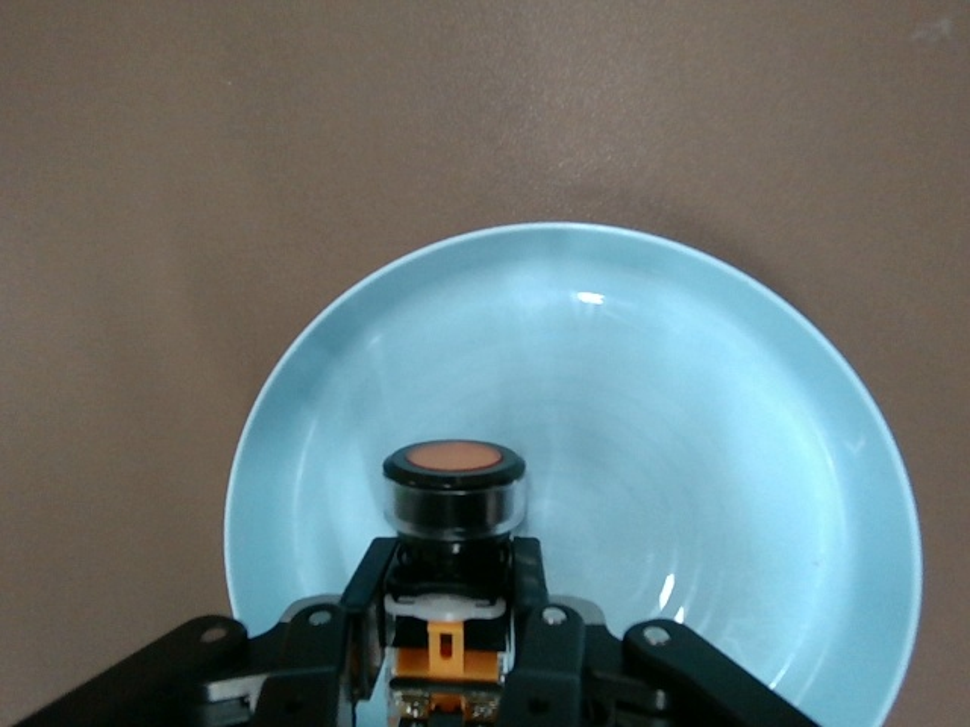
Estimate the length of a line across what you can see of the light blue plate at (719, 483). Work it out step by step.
Actual size: about 17.4 cm
Edge pixels: (257, 401), (915, 509)
Size in the image = sqrt((915 - 257)^2 + (509 - 401)^2) = 667 px
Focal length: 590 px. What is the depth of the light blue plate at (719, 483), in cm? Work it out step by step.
Depth = focal length * actual size / size in the image = 590 * 17.4 / 667 = 15.4 cm
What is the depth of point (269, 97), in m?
0.175
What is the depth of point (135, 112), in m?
0.181
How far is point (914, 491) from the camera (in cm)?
16.4
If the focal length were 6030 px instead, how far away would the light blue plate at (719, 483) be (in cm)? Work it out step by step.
Depth = focal length * actual size / size in the image = 6030 * 17.4 / 667 = 157.3 cm
